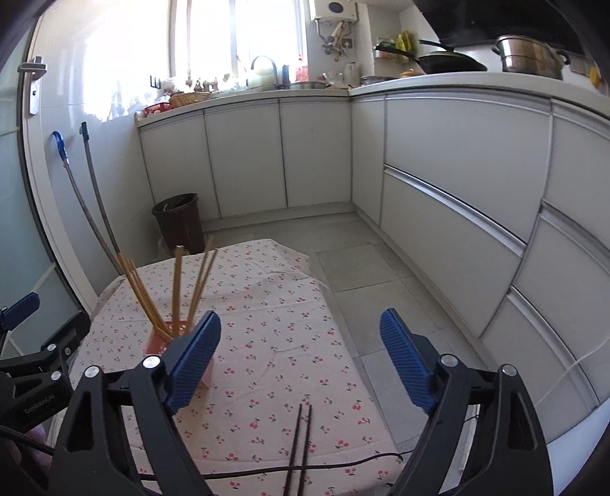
Find the cherry-print desk. Give the pixel, then the depth in inches. Answer "skip" if you can't see it. Answer: (267, 305), 19.1 inches
Range to the spot at pixel (244, 206)? Measure in inches. Number only. Answer: 52.7
How far does the spot at pixel (249, 131) lie from the point of view of this shot? Measure in inches. Number only. Answer: 43.7
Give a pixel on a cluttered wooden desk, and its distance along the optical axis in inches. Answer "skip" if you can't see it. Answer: skip
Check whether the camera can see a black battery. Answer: No
